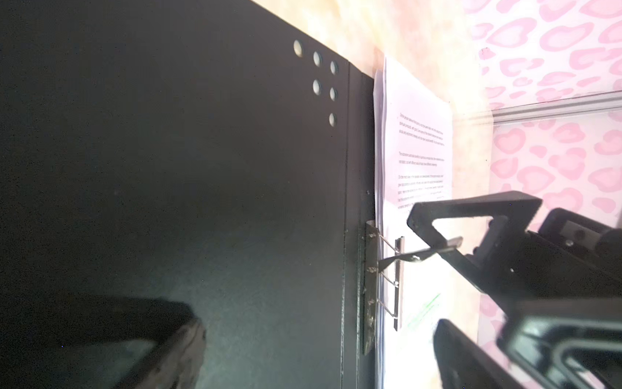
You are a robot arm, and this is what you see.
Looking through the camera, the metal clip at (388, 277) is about 0.212 meters away.
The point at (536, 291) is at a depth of 0.143 meters.
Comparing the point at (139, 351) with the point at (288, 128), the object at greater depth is the point at (288, 128).
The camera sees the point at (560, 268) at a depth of 0.136 meters.
